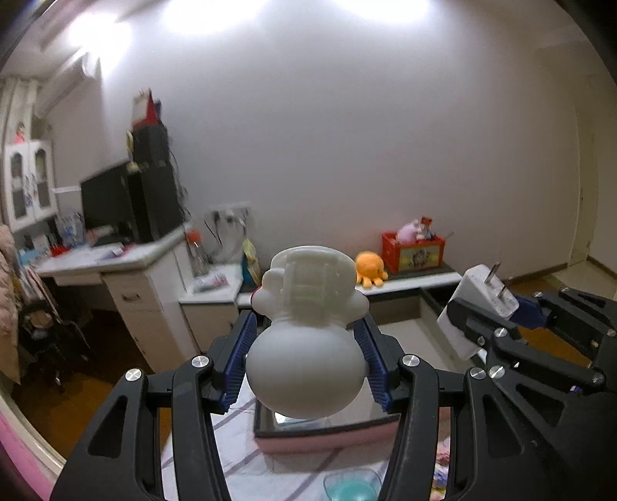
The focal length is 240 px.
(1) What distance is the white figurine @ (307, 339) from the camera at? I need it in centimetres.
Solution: 7.2 cm
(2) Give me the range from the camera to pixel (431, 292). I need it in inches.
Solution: 41.5 in
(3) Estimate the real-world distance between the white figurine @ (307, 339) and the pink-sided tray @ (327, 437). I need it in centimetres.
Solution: 19.1 cm
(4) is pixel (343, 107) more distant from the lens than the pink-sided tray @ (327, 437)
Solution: yes
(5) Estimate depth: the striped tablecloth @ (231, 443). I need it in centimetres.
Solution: 20.2 cm
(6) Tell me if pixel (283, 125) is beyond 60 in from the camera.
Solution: no
